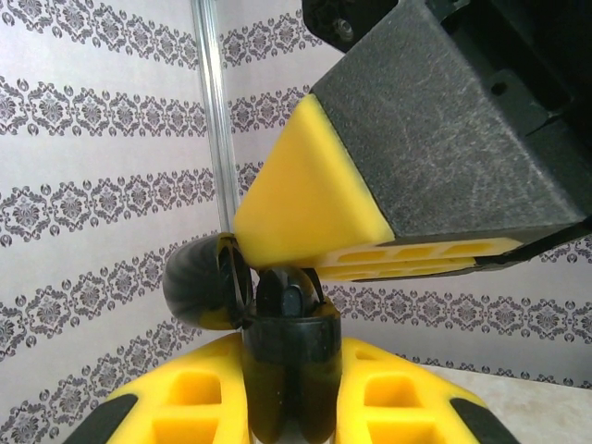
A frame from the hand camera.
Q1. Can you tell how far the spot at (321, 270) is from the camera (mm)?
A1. Approximately 91 mm.

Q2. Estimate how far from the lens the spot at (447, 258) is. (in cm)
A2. Approximately 8.7 cm.

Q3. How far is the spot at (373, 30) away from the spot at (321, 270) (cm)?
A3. Approximately 5.4 cm.

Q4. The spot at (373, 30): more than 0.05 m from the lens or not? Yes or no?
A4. Yes.

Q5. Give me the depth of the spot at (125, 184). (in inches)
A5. Approximately 23.4 in.

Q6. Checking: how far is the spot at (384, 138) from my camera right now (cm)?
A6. Approximately 6.9 cm.

